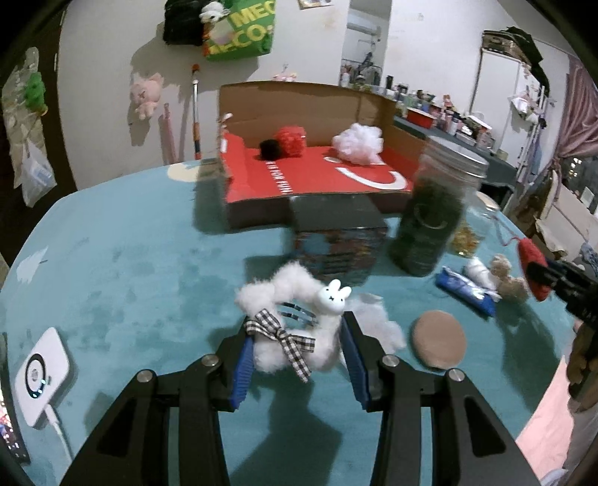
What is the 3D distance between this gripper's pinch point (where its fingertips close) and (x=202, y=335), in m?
0.072

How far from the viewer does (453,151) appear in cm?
12.5

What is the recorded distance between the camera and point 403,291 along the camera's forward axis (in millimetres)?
191

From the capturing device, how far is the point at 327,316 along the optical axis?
11.3cm

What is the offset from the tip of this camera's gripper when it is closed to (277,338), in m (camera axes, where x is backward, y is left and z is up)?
(0.030, 0.010, -0.001)

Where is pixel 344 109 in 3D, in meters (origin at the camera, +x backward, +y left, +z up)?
(-0.394, -0.092, 0.310)

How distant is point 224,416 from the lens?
0.353 feet

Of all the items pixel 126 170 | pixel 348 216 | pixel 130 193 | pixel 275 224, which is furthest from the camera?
pixel 126 170

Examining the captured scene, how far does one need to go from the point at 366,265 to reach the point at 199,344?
0.450ft

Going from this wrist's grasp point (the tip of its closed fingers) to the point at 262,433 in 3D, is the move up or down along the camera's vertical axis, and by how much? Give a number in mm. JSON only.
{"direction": "down", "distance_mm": 66}

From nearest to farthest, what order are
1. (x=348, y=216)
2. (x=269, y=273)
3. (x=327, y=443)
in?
(x=327, y=443) < (x=348, y=216) < (x=269, y=273)

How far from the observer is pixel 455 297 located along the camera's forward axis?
7.47 inches

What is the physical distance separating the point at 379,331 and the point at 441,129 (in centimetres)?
157.9

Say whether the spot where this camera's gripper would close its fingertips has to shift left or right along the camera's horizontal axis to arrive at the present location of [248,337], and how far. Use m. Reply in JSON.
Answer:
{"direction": "left", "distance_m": 0.022}

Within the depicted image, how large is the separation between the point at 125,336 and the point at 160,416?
11.4 centimetres

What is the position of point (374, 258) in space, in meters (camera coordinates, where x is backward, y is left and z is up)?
(-0.170, -0.058, 0.000)

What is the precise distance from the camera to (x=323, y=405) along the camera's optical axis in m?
0.119

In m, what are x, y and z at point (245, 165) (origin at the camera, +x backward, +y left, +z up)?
(-0.328, 0.083, 0.146)

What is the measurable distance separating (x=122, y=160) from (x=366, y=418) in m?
1.575

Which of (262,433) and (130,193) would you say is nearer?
(262,433)

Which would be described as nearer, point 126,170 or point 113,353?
point 113,353

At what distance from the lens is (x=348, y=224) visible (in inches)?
5.62

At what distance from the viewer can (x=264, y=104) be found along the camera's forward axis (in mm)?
349

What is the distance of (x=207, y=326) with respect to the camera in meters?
0.150

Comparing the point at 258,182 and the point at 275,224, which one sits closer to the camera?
the point at 275,224

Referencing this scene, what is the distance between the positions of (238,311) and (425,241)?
16.6cm

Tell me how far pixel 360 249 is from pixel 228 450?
157 mm
